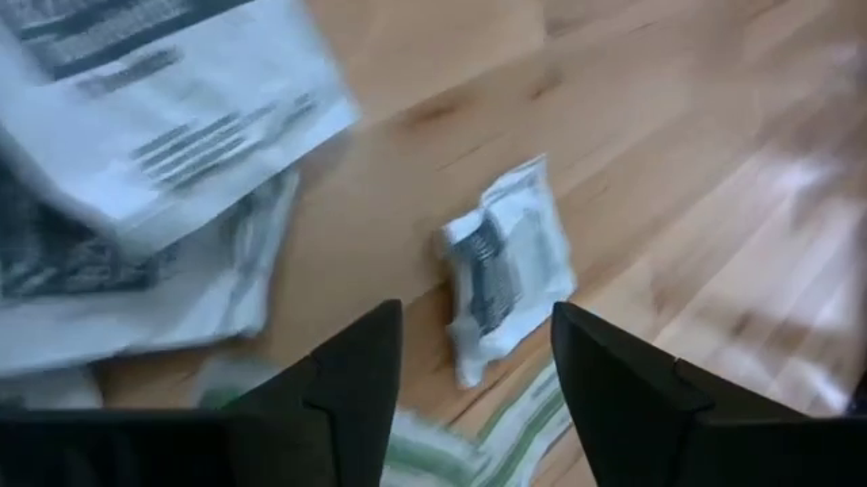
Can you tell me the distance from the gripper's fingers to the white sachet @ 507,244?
2.7 cm
